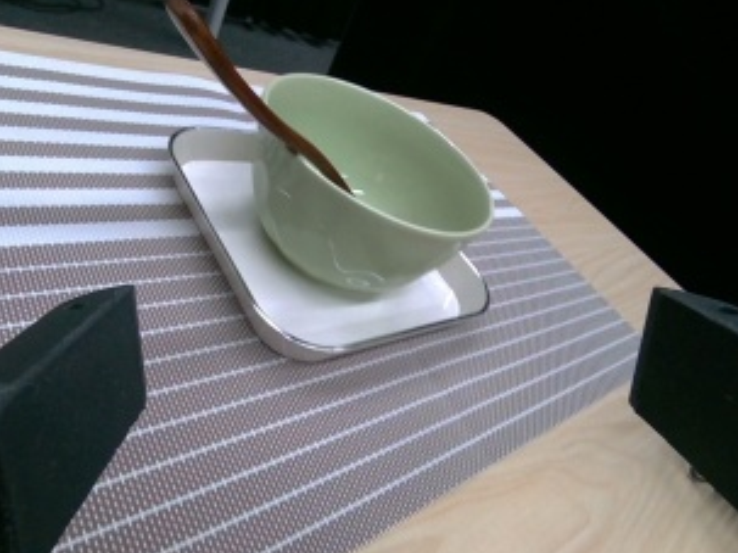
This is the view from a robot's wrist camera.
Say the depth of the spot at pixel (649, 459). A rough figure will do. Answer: 30 centimetres
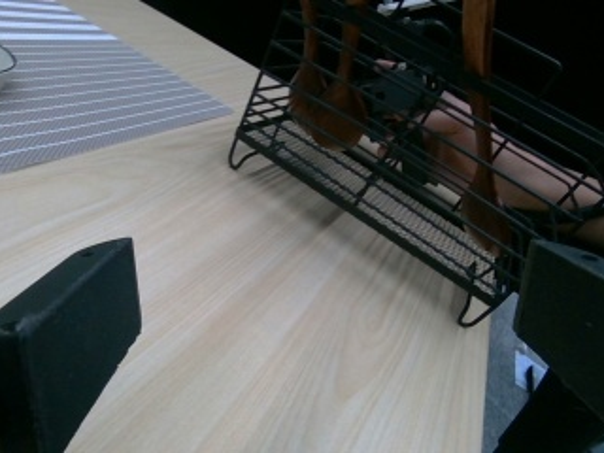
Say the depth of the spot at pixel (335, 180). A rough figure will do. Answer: 33 centimetres
